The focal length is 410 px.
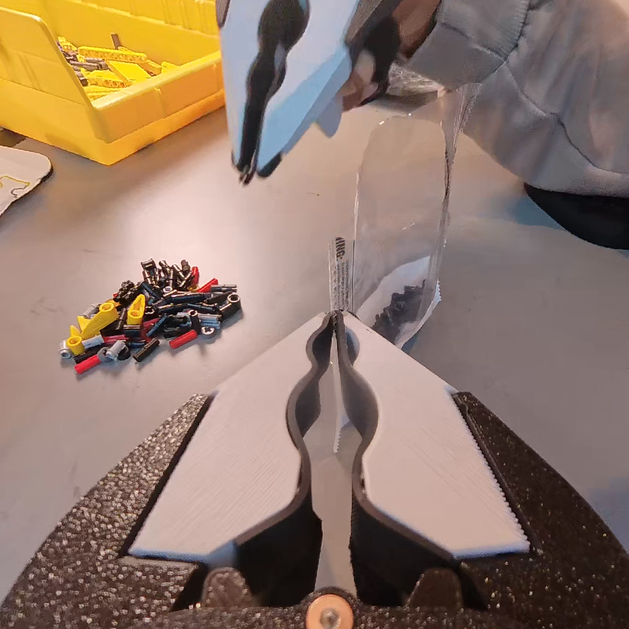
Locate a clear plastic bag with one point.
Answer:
(404, 210)

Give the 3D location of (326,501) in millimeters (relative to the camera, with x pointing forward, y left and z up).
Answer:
(179, -6, -86)

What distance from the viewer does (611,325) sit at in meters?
0.26

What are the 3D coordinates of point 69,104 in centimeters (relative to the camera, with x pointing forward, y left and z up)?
(35.2, 18.5, 15.7)

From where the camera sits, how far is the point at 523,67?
0.30 metres

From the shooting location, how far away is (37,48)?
1.069 ft

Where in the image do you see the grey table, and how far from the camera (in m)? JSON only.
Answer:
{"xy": [11, 454], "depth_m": 0.195}

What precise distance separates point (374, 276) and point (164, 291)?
0.518 feet

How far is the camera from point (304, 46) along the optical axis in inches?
7.72

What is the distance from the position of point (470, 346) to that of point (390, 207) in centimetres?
13.3

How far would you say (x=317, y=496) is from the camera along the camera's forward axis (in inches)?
7.10

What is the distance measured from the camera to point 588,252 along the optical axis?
31.5cm

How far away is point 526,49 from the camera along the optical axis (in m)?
0.29

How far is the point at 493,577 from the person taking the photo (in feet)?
0.18

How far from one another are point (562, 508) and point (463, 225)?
0.30 m

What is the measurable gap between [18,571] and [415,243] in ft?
0.65
